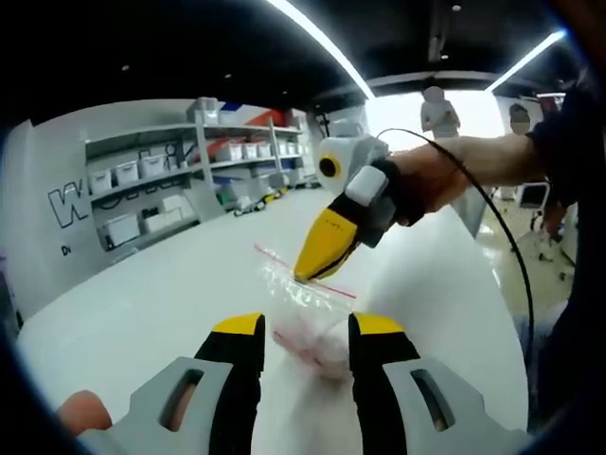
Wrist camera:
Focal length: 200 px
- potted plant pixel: Not found.
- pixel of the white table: <161, 284>
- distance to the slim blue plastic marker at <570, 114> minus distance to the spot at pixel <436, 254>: Slim blue plastic marker not visible.
